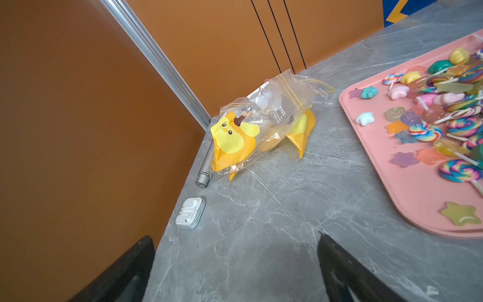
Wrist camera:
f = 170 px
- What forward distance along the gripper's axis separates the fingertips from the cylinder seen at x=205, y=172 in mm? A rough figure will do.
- 261 mm
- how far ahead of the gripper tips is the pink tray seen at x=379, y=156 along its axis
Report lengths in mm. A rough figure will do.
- 130 mm
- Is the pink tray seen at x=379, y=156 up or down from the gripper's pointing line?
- down
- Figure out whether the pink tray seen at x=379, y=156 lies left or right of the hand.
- right
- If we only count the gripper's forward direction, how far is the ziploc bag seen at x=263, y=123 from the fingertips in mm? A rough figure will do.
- 232 mm
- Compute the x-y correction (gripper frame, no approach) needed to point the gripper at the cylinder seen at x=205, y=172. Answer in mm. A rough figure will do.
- left 72 mm / down 134 mm
